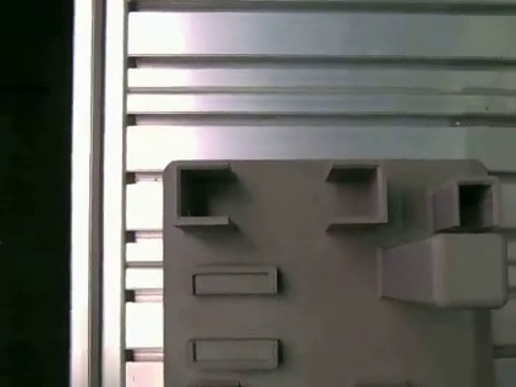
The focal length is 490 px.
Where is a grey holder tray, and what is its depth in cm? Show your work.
Position in the image: (335, 287)
Endpoints: (165, 320), (489, 320)
Size in the image = 489 - 165 = 324 px
Physical size: about 21.5 cm
Depth = focal length * physical size / size in the image = 490 * 21.5 / 324 = 32.5 cm
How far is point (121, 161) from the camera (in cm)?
32.7
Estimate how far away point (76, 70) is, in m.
0.327
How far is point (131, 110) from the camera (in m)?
0.329
